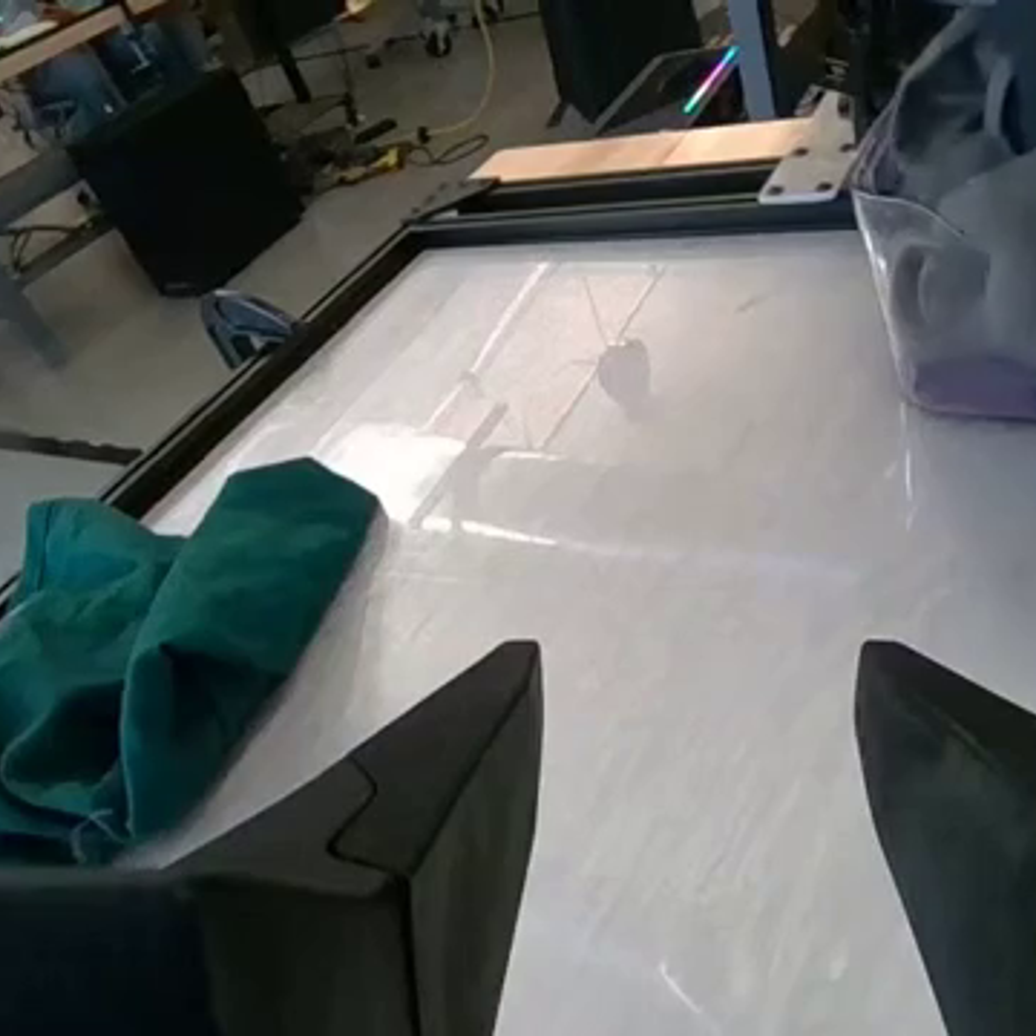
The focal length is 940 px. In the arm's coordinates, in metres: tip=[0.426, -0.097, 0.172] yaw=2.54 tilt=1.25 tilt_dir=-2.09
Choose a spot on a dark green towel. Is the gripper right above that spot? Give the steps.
Dark green towel: pixel (90, 720)
Spot straight below the gripper: below the image
Offset right in the image ≈ -0.260 m
Offset up in the image ≈ 0.156 m
Image right, in the arm's axes = (cos(yaw), sin(yaw)) = (cos(2.54), sin(2.54)) = (-0.824, 0.566)
Image up, in the arm's axes = (-sin(yaw), cos(yaw)) = (-0.566, -0.824)
Move = offset right * image right + offset up * image up = -0.260 * (-0.824, 0.566) + 0.156 * (-0.566, -0.824) = (0.126, -0.276) m
New position = tip + move = (0.426, -0.097) + (0.126, -0.276) = (0.552, -0.373) m
Distance to move = sqrt(0.126^2 + (-0.276)^2) = 0.303 m
Lined up (within 0.02 m)? 0.303 >= 0.02, so no
